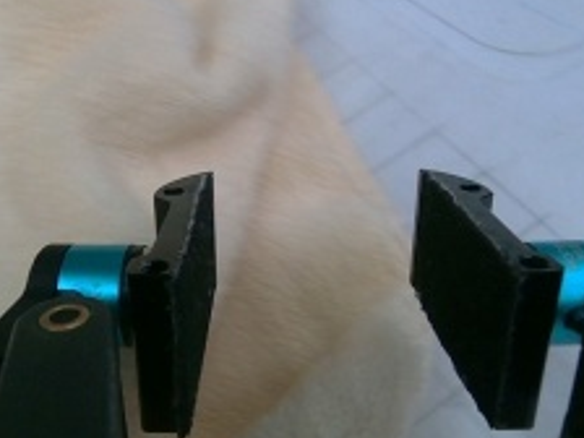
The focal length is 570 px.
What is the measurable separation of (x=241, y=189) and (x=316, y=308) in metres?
0.043

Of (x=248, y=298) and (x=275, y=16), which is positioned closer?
(x=248, y=298)

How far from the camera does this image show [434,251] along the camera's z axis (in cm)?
9.7

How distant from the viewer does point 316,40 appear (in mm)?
191

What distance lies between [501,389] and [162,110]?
11.4 cm

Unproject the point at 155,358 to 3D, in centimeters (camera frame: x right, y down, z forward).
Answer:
(-1.8, 1.8, 7.4)

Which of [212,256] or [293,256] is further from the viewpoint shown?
[293,256]

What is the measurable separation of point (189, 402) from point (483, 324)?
43 millimetres

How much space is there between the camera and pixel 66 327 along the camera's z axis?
6.5cm

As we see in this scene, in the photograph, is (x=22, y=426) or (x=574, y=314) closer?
(x=22, y=426)

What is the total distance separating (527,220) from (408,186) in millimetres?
32

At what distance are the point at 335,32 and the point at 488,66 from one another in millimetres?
51

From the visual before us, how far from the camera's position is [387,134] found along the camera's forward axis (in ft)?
0.554

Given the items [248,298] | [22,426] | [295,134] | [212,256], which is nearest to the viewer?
[22,426]

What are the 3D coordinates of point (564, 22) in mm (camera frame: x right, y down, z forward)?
(87, -63, 184)

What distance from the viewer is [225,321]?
0.434 ft

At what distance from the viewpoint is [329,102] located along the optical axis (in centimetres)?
17.4

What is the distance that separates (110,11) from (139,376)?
130 millimetres

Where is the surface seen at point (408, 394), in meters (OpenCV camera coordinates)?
(0.024, 0.037, 0.121)

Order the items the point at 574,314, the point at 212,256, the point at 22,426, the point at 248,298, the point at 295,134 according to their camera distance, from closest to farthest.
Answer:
1. the point at 22,426
2. the point at 574,314
3. the point at 212,256
4. the point at 248,298
5. the point at 295,134

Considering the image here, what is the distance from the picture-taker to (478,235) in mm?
83

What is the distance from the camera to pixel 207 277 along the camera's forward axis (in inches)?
3.70

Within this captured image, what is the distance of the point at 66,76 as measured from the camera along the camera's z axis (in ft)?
0.523
